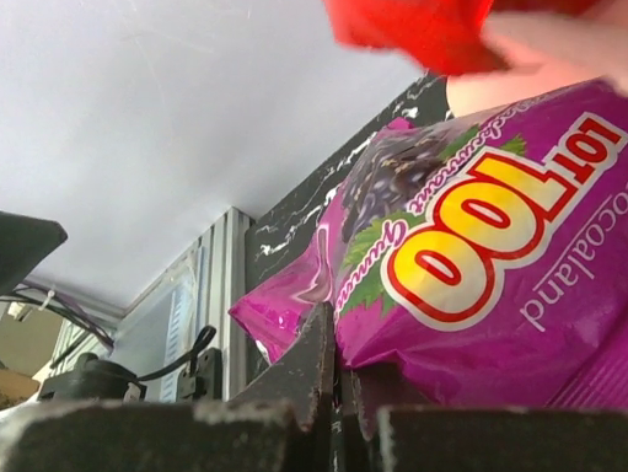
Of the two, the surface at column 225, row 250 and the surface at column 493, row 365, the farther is the surface at column 225, row 250.
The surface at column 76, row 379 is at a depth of 37.5 centimetres.
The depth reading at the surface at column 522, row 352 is 9.9 centimetres.
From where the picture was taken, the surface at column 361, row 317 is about 10.5 centimetres away.
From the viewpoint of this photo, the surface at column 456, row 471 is 3.0 centimetres away.
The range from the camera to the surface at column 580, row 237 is 10.7 centimetres.
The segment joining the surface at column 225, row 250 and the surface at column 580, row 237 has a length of 52.7 centimetres.
